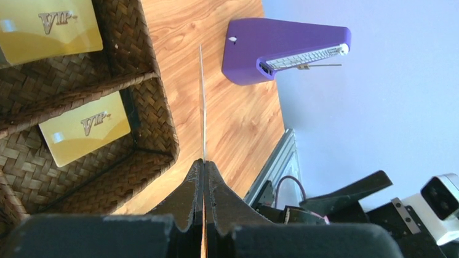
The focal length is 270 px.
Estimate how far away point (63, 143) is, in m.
0.239
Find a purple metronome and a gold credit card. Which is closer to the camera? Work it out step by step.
Purple metronome: at (271, 45), depth: about 44.2 cm
Gold credit card: at (90, 125), depth: about 25.9 cm
Comparison: 25.9 < 44.2
Answer: gold credit card
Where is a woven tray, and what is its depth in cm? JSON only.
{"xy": [5, 183], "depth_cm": 16.3}
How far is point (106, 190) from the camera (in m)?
0.264
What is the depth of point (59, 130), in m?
0.235
